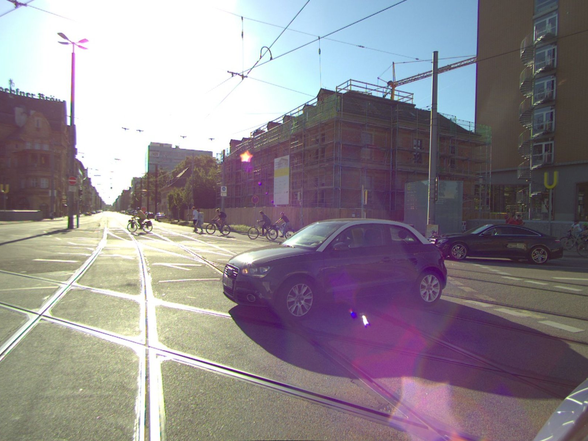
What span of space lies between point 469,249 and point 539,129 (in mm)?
38574

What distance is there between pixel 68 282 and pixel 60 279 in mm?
315

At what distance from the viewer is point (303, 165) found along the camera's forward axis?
135 ft

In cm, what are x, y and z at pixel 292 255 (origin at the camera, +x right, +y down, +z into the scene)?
(-2, 48, 521)

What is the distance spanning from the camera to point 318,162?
37040 mm

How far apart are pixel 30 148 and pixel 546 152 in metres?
81.8

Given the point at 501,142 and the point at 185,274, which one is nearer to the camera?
the point at 185,274

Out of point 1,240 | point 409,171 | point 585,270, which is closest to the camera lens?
point 585,270

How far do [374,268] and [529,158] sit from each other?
4964cm

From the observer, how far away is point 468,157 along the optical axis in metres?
41.6

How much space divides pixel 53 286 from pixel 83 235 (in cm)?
1425

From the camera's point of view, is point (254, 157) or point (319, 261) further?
point (254, 157)

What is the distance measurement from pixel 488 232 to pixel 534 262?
5.77ft

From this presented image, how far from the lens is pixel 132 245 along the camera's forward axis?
1470 cm

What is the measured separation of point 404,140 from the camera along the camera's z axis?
3717 centimetres

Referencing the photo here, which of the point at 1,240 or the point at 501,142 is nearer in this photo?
the point at 1,240

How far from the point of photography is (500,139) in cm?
4909

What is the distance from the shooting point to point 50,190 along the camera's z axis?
60.5 metres

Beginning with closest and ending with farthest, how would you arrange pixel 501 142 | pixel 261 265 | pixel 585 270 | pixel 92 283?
pixel 261 265, pixel 92 283, pixel 585 270, pixel 501 142

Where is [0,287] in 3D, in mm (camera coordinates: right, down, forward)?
(-5340, 1173, 6510)

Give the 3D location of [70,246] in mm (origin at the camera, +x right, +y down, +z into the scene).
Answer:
(-8630, 948, 13897)

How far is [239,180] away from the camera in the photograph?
60.2 m

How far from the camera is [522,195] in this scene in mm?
44227
